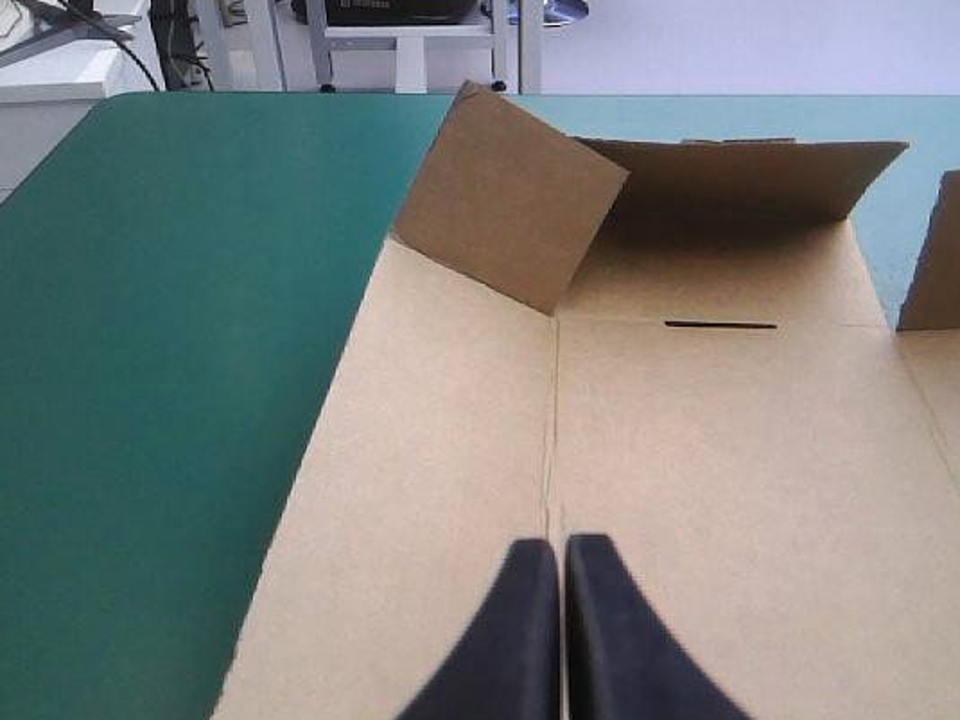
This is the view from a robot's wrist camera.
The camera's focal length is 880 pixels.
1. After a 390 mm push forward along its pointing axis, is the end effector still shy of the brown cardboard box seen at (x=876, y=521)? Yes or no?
No.
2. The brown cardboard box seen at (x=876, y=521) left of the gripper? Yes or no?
No.
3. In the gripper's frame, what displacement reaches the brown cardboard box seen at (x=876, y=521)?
Right 132 mm / down 114 mm / forward 214 mm.
